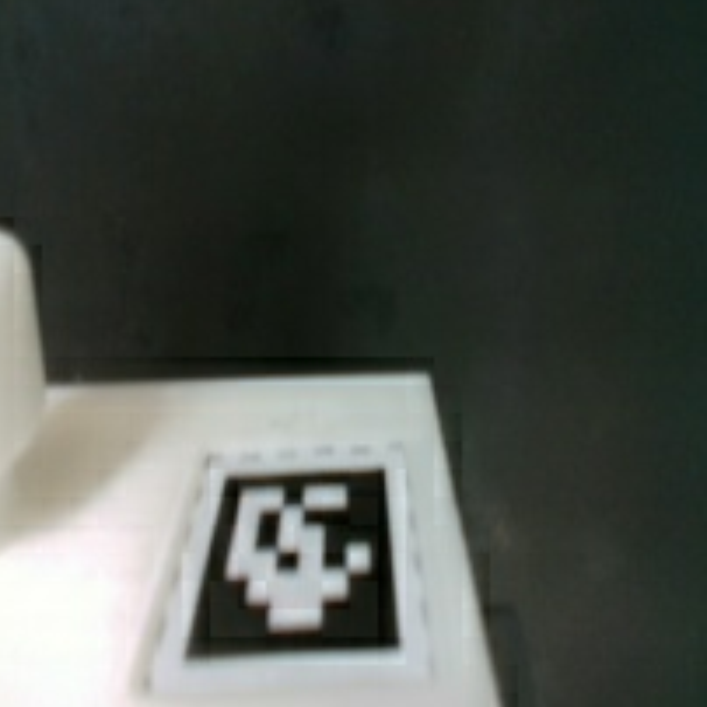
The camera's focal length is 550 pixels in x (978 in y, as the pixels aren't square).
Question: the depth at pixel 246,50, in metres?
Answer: 0.122 m.

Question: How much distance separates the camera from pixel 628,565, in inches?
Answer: 5.8 in.

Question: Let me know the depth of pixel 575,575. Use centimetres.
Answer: 14.8 cm.

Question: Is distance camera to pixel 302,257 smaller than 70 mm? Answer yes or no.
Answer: No.

